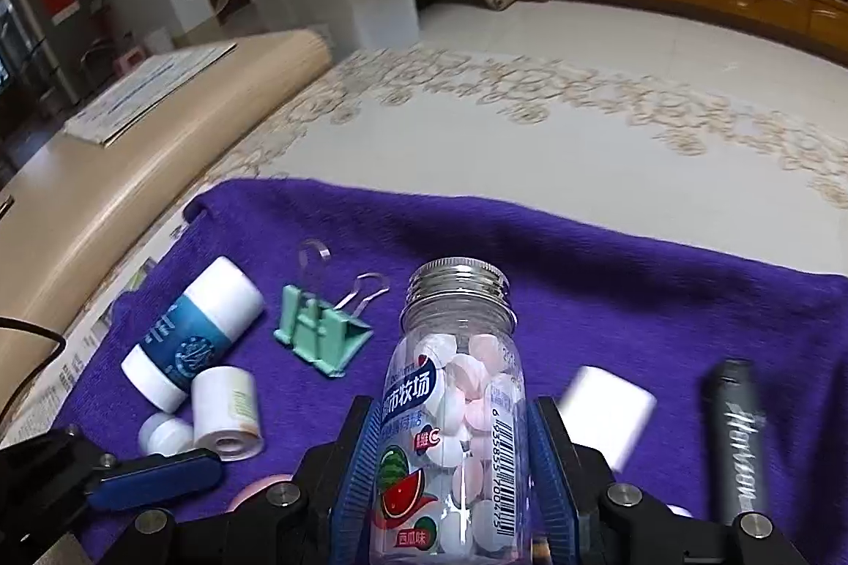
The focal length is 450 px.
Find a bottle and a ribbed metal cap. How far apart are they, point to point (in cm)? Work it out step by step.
Bottle: pixel (450, 477), depth ≈ 8.4 cm
Ribbed metal cap: pixel (446, 275), depth ≈ 12.0 cm
Gap in the image plane ≈ 4.1 cm
Depth gap = 12.0 - 8.4 = 3.6 cm
Straight-line distance = √(gap in the image plane² + depth gap²) = √(4.1² + 3.6²) = 5.5 cm
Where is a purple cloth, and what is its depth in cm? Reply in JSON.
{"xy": [649, 312], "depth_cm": 17.3}
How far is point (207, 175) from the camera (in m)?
0.33
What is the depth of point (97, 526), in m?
0.13
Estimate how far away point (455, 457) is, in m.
0.09
